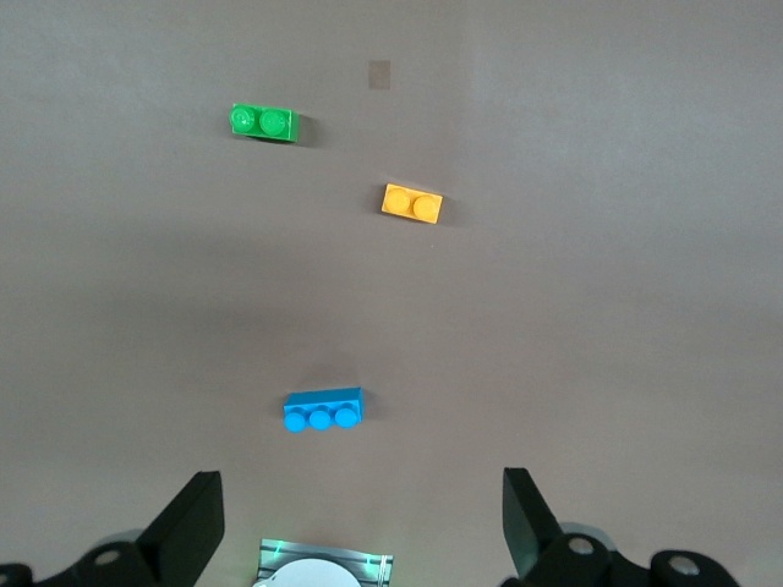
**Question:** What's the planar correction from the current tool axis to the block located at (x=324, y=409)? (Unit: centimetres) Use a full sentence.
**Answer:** The gripper should go 7.8 centimetres to the left and 11.2 centimetres down.

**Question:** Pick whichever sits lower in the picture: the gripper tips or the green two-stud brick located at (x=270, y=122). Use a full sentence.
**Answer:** The gripper tips are lower in the picture.

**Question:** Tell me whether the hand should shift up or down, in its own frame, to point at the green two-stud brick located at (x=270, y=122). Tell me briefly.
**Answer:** Move the gripper up.

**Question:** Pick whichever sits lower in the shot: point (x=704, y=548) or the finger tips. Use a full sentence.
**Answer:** Point (x=704, y=548) is lower in the shot.

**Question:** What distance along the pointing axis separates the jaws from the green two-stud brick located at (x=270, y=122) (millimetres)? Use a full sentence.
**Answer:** The axial distance from the jaws to the green two-stud brick located at (x=270, y=122) is 347 millimetres.

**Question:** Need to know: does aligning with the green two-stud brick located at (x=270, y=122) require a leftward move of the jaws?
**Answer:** yep

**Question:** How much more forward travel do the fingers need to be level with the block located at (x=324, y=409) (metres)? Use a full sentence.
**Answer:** The fingertips would come level with the block located at (x=324, y=409) after a forward move of 0.416 metres.

